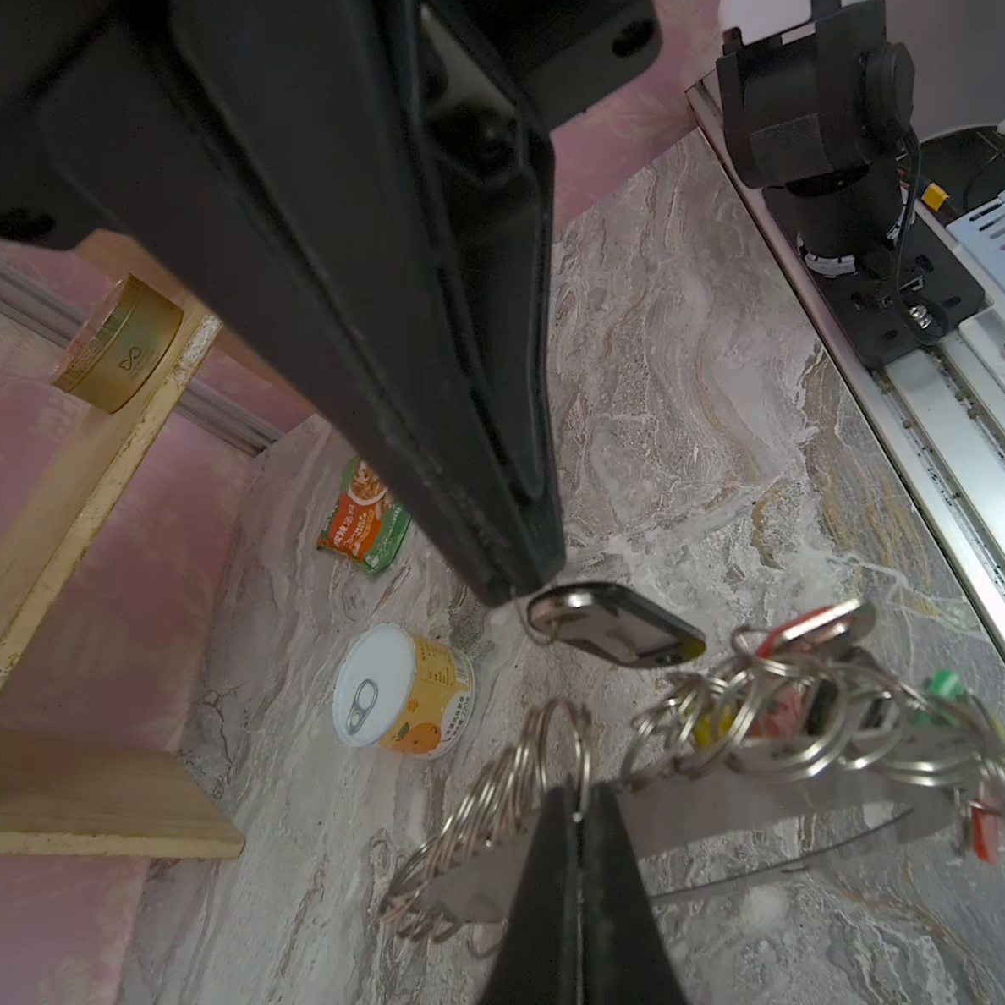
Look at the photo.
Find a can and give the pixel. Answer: x=402, y=693
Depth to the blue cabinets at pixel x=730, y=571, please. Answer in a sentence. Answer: I don't see any blue cabinets in this image.
